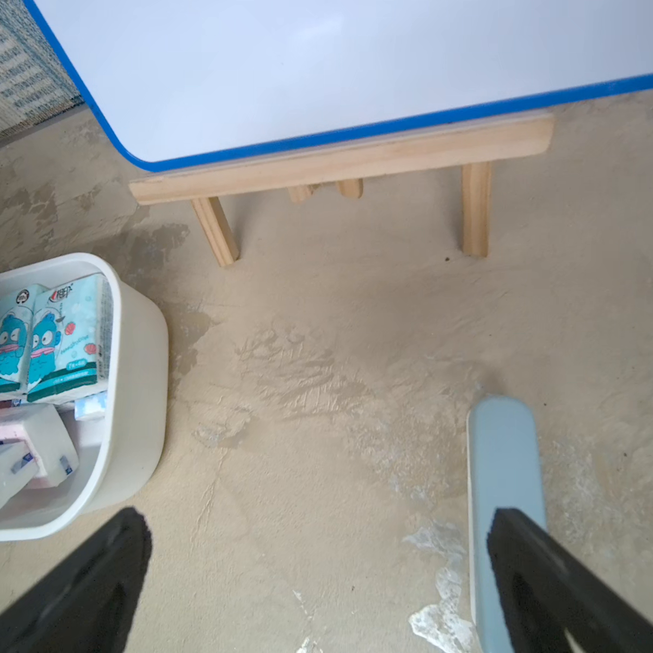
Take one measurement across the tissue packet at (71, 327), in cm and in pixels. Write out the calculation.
Actual span ≈ 7.8 cm
Edge pixels: (66, 401), (75, 280)
Span in pixels = √((75 − 66)² + (401 − 280)²) = 121 px
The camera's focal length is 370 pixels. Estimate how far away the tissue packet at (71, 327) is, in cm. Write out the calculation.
Depth = focal length × actual span / span in pixels = 370 × 7.8 / 121 = 23.9 cm
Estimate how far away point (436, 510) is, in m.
0.21
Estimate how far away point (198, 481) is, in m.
0.25
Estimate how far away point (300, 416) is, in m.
0.24
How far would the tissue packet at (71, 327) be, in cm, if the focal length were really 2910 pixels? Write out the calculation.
Depth = focal length × actual span / span in pixels = 2910 × 7.8 / 121 = 187.6 cm
